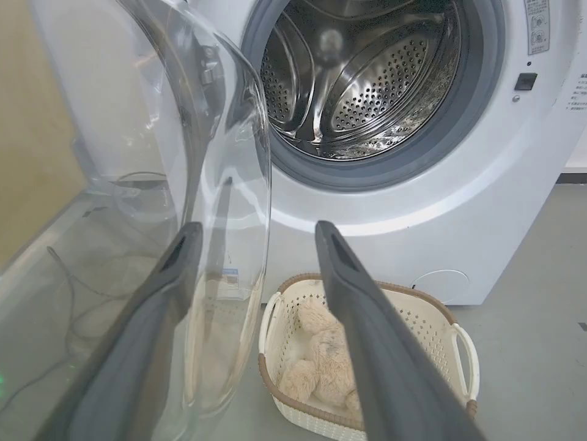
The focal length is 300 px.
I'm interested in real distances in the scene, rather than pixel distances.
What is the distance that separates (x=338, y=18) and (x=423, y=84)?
9.61 inches

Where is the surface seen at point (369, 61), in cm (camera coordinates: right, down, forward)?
(17.8, -37.8, 71.6)

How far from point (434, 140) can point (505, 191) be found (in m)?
0.141

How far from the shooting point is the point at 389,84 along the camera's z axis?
2.411 ft

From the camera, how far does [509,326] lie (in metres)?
0.666

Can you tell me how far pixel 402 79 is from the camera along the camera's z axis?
28.31 inches

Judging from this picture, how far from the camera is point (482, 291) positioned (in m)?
0.641

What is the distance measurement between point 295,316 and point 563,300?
62.3cm

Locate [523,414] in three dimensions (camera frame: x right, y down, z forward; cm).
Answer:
(39.2, 33.1, 53.4)

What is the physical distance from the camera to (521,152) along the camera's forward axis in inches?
17.57

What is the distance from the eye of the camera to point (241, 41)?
363 mm

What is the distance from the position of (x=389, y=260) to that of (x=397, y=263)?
20 millimetres

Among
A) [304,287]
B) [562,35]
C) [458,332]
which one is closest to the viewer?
[562,35]

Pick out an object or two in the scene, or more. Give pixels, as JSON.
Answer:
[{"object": "glass bowl", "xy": [218, 153]}]

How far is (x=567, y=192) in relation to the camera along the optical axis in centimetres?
105.1

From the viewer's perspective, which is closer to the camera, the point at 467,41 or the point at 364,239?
the point at 467,41

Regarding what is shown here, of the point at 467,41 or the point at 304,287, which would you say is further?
the point at 304,287

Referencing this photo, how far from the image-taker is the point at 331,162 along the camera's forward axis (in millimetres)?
501
